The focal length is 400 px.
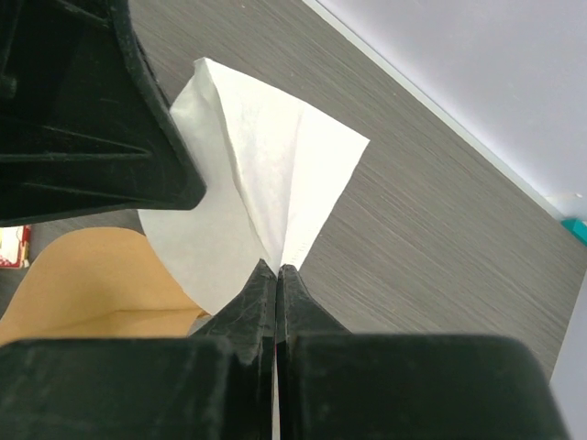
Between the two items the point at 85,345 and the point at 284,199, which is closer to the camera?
the point at 85,345

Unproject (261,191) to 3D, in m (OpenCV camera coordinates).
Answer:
(-0.011, -0.010, 0.141)

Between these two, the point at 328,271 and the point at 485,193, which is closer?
the point at 328,271

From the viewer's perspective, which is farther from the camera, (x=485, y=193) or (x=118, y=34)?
(x=485, y=193)

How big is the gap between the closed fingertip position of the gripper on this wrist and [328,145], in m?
0.055

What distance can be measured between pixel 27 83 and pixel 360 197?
0.469 meters

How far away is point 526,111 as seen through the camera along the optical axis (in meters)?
0.554

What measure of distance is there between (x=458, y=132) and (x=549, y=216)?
0.215m

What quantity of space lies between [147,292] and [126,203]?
14.2 centimetres

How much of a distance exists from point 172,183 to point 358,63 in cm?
49.9

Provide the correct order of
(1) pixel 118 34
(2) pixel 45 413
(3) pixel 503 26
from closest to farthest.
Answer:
(2) pixel 45 413 → (1) pixel 118 34 → (3) pixel 503 26

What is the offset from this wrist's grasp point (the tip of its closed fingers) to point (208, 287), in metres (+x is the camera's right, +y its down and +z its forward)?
(-0.032, 0.010, 0.027)

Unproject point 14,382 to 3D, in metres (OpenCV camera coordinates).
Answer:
(-0.023, 0.013, 0.031)

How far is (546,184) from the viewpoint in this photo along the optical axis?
64.5 centimetres

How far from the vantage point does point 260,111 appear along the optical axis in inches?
5.64

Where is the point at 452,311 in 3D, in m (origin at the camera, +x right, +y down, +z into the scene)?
(0.222, 0.128, 0.556)

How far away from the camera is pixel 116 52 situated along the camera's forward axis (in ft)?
0.317

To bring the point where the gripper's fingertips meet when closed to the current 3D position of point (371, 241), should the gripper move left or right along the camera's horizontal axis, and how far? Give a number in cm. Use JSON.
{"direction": "right", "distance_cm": 10.9}

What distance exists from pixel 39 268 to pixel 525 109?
1.966 feet

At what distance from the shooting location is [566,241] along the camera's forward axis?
2.162ft

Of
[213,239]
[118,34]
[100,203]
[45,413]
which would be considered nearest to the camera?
[45,413]

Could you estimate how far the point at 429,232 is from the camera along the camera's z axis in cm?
56.6

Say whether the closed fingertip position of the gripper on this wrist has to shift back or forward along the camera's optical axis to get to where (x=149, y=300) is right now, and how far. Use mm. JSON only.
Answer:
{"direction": "forward", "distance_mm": 115}

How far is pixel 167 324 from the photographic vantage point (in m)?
0.236

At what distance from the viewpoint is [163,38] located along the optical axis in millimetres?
478

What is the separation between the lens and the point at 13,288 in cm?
38.0

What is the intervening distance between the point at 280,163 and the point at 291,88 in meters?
0.412
